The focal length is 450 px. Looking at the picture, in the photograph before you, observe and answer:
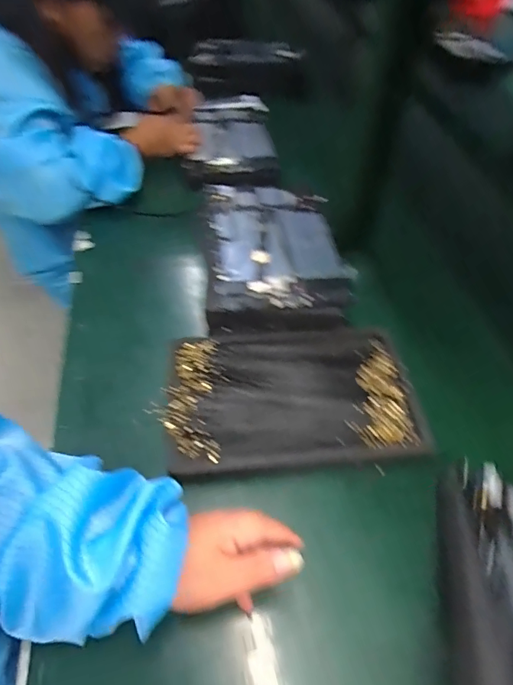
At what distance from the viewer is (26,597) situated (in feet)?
0.987

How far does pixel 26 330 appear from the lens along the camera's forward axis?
1.648 meters

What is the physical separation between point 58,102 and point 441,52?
2.895ft

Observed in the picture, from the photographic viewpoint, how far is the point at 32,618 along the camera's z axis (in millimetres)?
304

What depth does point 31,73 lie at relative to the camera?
1.997 feet

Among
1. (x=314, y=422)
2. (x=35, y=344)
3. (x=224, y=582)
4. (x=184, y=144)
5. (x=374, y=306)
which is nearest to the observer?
(x=224, y=582)

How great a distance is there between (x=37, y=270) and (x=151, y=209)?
33.7 centimetres

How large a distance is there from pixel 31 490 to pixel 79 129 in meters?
0.556

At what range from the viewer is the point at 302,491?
1.313 feet

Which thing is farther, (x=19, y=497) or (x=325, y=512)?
(x=325, y=512)

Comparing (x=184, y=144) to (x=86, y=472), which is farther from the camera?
(x=184, y=144)

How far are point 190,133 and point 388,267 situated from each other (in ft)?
1.282

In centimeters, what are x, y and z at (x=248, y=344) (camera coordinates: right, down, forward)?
(-0.9, 0.2, 48.9)

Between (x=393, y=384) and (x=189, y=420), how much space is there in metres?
0.212

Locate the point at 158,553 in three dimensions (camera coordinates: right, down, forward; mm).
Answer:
(-64, 137, 293)

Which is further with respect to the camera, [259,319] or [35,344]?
[35,344]

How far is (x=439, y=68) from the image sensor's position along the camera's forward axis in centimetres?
107.9

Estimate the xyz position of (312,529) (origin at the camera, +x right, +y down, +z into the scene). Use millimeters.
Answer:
(48, 161, 387)

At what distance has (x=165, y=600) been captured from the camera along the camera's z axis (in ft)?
0.945

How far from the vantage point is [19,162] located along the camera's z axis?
0.612 meters

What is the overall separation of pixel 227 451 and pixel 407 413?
7.16 inches

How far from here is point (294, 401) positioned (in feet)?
1.476

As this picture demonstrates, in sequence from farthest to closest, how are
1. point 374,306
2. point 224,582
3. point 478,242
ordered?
point 478,242
point 374,306
point 224,582
